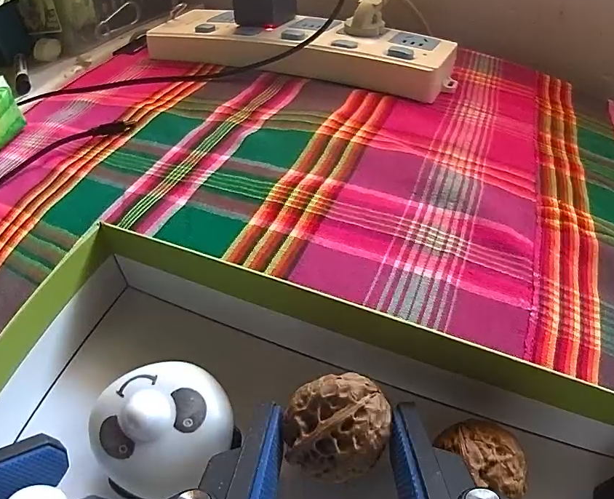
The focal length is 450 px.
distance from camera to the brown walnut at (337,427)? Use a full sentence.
The camera depth at the brown walnut at (337,427) is 10.1 cm.
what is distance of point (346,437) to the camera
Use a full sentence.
The camera depth at point (346,437) is 10.0 cm.
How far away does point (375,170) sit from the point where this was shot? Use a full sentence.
Point (375,170) has a depth from the camera of 22.4 cm.
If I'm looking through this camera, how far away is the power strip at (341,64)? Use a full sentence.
Seen from the camera, the power strip at (341,64) lies at a depth of 29.2 cm.
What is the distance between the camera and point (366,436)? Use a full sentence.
Relative to the camera, point (366,436) sits at a depth of 10.0 cm.
